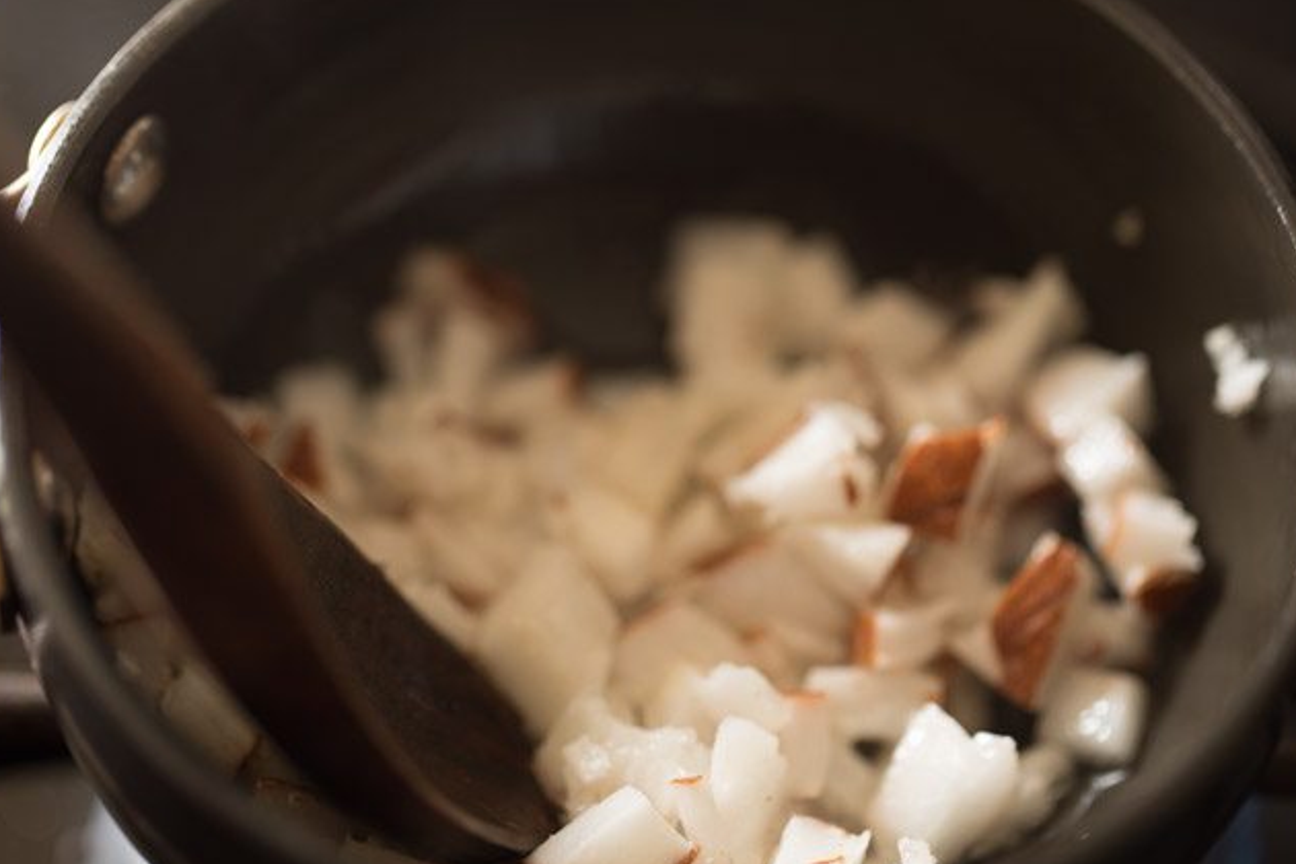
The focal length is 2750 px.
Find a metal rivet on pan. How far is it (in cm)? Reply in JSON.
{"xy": [134, 171], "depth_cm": 30.2}
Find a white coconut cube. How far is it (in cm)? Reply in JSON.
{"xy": [745, 805], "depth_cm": 29.0}
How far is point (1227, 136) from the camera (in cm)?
30.0
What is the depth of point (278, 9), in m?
0.31
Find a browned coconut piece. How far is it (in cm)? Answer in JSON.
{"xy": [1035, 618], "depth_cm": 31.1}
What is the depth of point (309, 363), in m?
0.35
